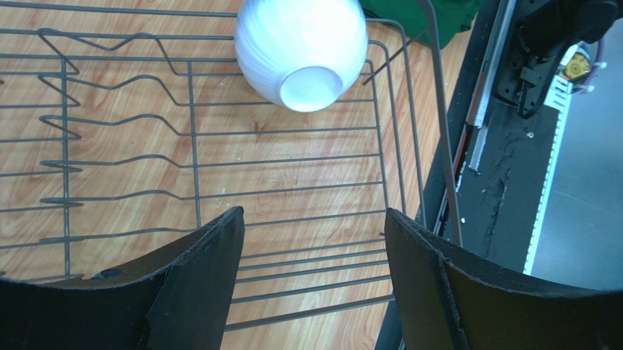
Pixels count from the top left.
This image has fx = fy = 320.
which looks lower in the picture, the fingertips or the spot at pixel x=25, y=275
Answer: In the picture, the spot at pixel x=25, y=275 appears lower than the fingertips.
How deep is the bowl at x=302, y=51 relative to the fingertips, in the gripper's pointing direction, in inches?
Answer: 5.5 inches from the fingertips.
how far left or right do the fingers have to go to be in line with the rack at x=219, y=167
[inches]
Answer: Something like 3.9 inches to the left.
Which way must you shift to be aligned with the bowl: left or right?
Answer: Going by the photo, left.
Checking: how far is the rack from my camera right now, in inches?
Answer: Looks like 12.9 inches.
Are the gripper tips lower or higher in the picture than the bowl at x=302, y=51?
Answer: The gripper tips are lower in the picture.
